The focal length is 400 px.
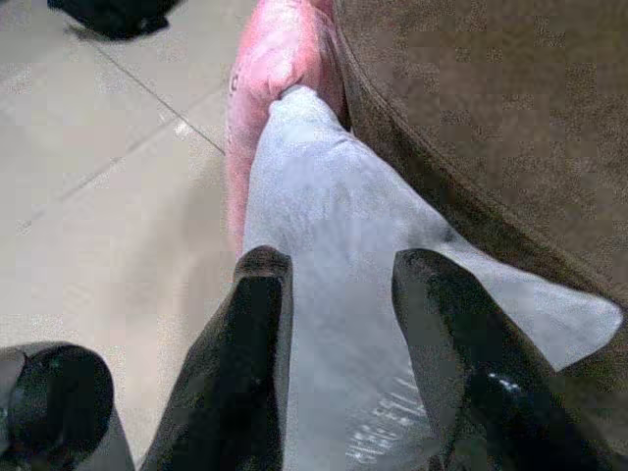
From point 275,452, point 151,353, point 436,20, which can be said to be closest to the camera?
point 275,452

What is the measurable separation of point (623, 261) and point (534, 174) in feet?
0.168

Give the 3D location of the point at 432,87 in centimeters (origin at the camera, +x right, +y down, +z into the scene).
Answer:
(6.3, -7.8, 21.1)

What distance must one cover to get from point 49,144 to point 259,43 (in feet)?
2.689

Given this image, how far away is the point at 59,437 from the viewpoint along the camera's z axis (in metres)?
0.062

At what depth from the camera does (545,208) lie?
0.185 meters

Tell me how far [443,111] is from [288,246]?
0.112 m

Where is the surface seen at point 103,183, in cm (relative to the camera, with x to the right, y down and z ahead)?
(-43.0, -10.2, 79.7)

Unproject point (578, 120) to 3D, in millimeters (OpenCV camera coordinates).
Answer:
(113, -49, 169)

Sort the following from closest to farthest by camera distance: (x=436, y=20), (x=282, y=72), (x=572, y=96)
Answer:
(x=572, y=96) < (x=436, y=20) < (x=282, y=72)

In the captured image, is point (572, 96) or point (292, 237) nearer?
point (572, 96)

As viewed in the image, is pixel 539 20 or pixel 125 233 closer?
pixel 539 20

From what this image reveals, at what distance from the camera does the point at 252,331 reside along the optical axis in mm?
64

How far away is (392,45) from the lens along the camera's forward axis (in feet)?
0.767

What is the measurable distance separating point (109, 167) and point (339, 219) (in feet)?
2.497

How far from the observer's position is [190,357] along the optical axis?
0.068 metres

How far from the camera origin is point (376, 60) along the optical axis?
0.241 meters

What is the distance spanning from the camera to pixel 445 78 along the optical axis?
206mm

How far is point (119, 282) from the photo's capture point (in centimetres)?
65.5

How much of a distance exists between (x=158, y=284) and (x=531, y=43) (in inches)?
23.62

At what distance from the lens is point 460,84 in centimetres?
20.1

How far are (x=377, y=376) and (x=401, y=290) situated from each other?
12.8 centimetres

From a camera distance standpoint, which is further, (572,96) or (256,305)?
(572,96)
